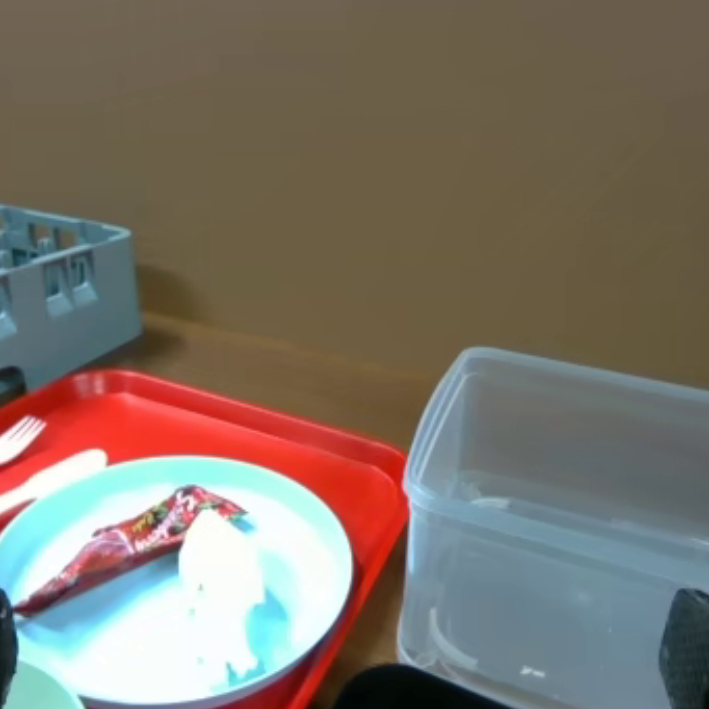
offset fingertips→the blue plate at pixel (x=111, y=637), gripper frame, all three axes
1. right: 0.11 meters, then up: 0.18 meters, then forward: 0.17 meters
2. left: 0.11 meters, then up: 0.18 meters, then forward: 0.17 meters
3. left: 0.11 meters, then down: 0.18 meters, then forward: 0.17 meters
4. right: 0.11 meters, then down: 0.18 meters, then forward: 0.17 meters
3
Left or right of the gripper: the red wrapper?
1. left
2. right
1
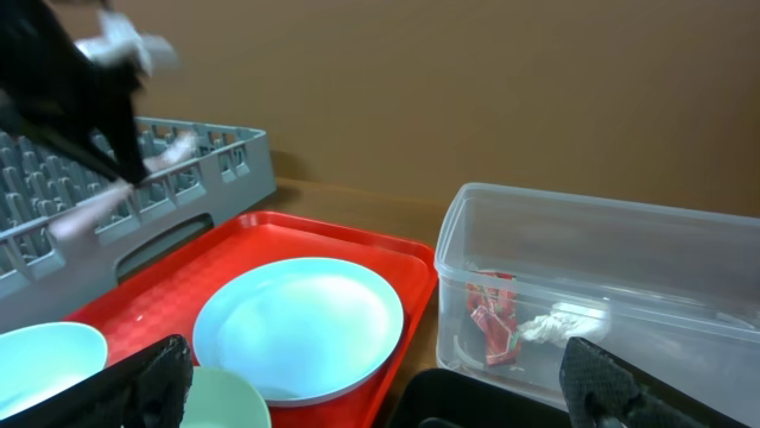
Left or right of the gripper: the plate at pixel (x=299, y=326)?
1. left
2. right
1
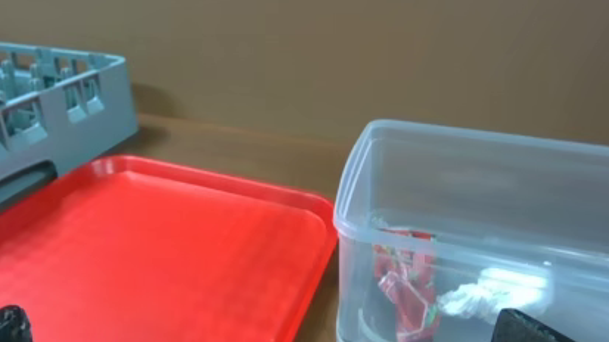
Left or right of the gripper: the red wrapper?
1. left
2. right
2
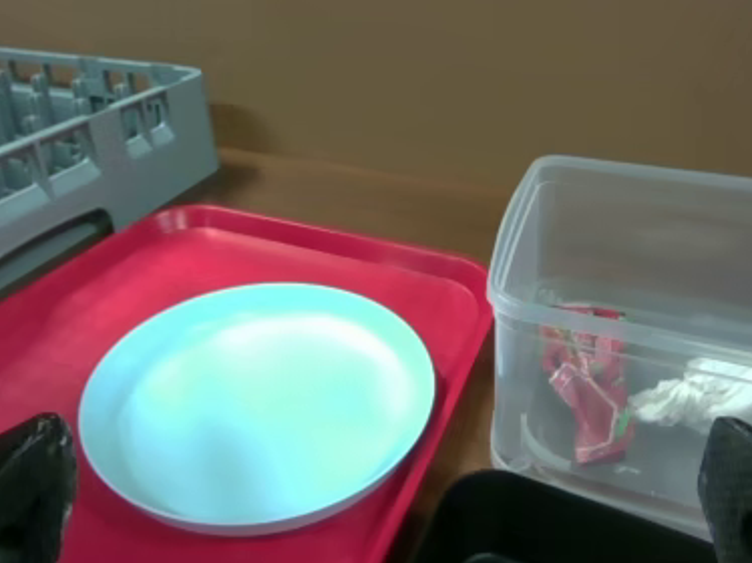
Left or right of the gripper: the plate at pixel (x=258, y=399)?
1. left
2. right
1
